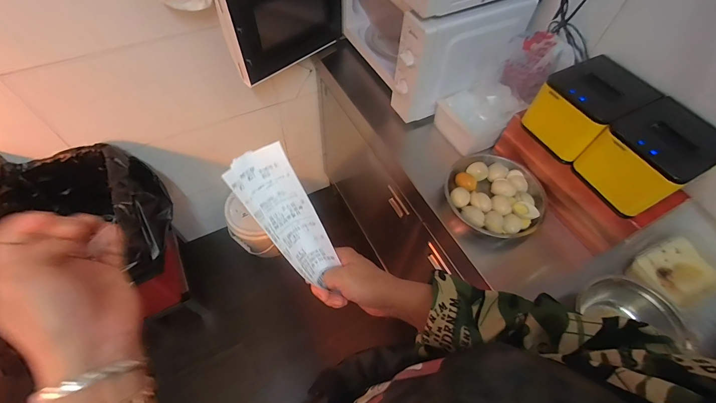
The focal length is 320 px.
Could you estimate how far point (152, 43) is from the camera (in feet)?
2.964

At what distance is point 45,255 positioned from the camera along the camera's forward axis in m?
0.216

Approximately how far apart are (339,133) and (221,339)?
39.74 inches

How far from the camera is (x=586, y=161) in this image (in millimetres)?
598

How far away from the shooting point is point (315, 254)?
1.257 ft

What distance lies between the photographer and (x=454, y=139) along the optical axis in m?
0.798

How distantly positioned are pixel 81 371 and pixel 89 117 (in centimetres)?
102.2

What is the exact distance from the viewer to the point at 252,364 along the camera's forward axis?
4.546 feet

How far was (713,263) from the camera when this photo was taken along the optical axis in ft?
2.072

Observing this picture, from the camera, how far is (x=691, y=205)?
61.2cm

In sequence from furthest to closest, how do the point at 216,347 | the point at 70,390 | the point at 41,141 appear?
the point at 216,347
the point at 41,141
the point at 70,390

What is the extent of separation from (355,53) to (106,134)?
0.819 m

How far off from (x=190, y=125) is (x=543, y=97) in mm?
1073

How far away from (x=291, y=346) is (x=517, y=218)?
3.662 feet

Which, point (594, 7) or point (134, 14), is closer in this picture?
point (594, 7)

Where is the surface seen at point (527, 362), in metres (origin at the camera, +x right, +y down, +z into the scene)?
(0.129, 0.123, 0.247)

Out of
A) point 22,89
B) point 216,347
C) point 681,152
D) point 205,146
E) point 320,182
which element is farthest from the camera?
point 320,182

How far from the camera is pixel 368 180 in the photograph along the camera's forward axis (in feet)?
4.778

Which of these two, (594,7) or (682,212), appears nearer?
(682,212)

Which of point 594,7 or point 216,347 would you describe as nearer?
point 594,7

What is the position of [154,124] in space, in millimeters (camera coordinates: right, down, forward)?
(-679, -258, 1079)

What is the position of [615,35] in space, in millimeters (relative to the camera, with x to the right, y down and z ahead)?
(574, -370, 721)

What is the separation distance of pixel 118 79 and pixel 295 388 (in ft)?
4.181
